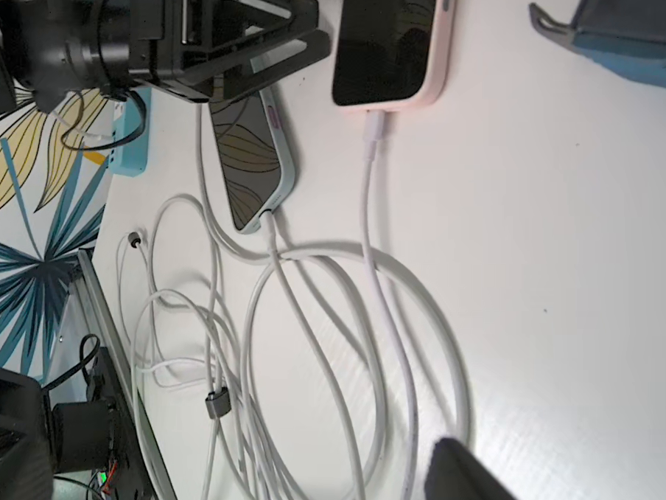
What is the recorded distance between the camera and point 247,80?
0.282 metres

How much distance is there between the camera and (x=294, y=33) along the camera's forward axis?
0.265 m

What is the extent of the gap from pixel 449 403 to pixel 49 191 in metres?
0.649

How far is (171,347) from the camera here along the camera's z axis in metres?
0.466

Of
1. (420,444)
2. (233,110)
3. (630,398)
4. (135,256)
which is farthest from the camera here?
(135,256)

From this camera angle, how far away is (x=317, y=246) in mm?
319

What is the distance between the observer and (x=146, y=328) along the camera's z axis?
1.672 ft

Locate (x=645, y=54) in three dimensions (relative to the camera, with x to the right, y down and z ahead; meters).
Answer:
(0.086, -0.053, 0.156)

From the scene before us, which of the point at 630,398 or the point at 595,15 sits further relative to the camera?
the point at 630,398

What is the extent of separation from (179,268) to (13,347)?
489 mm

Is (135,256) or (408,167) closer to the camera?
(408,167)

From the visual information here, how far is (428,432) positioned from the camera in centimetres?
25.6

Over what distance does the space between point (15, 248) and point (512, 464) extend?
71.4 cm

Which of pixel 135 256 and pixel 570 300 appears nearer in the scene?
pixel 570 300

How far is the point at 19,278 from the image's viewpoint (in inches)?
27.77

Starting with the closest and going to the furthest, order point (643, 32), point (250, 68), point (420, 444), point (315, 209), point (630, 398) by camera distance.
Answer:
point (643, 32), point (630, 398), point (420, 444), point (250, 68), point (315, 209)

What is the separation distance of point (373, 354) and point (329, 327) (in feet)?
0.122

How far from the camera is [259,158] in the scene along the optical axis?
13.98 inches

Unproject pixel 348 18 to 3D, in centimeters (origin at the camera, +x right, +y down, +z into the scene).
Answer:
(0.8, -13.1, 29.5)

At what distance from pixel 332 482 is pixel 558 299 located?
0.520ft

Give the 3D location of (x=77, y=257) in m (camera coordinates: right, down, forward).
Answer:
(-0.413, 0.012, 0.747)

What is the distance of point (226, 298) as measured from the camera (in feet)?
1.306

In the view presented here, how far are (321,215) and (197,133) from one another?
0.197 m
